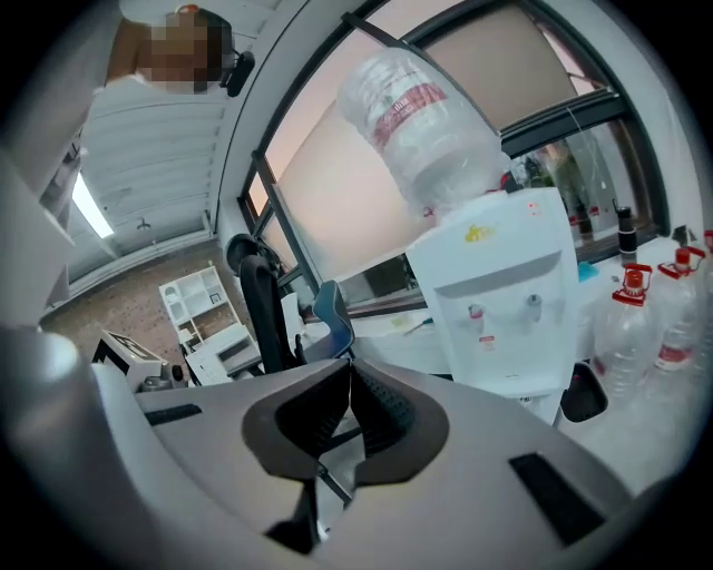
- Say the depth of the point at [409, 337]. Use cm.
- Looks like 86.6cm.
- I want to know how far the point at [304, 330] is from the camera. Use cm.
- 129.7cm from the camera.
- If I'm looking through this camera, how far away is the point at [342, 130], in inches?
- About 37.9in.
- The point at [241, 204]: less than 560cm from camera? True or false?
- true
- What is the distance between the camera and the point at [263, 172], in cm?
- It's about 160.7cm away.
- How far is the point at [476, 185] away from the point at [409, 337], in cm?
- They're about 78.2cm apart.
